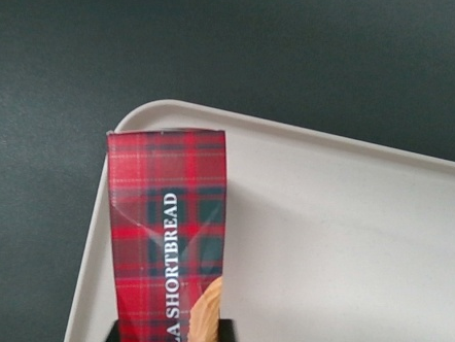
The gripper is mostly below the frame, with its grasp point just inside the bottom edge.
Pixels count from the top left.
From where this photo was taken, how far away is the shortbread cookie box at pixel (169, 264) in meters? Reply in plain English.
Maybe 0.130m.

